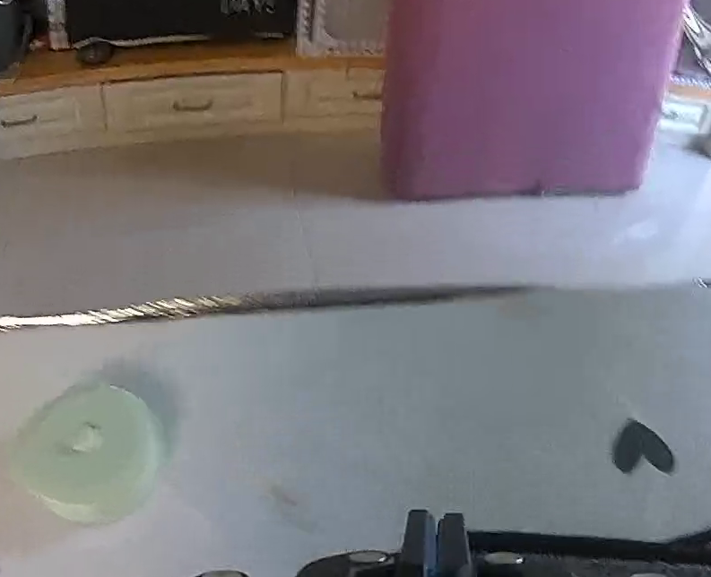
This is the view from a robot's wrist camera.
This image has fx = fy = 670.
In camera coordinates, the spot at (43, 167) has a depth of 1.66 m.
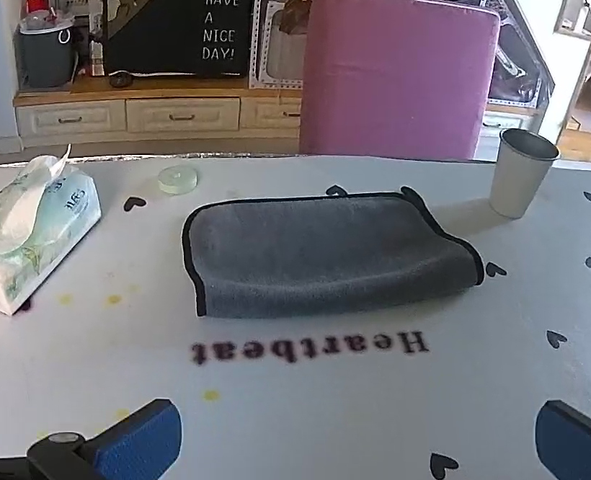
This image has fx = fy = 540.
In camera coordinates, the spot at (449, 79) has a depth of 1.99 m.
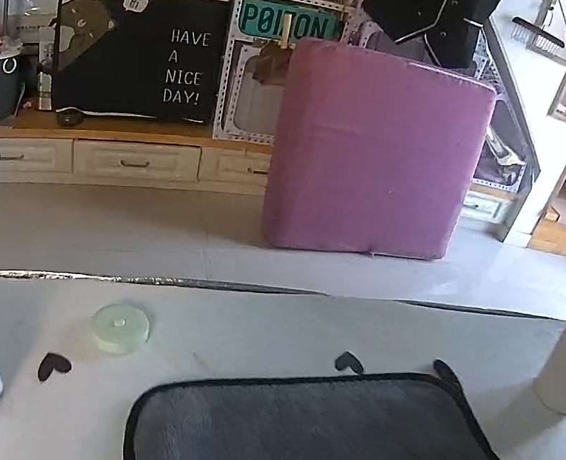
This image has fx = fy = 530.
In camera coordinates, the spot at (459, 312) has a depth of 0.57 m.
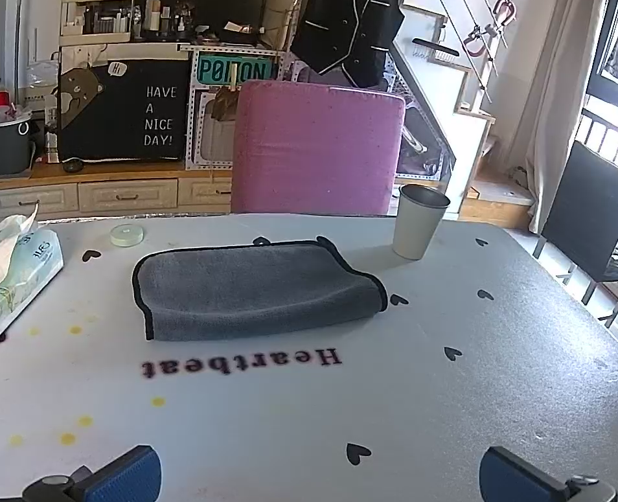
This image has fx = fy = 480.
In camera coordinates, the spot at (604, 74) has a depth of 2.50 m.
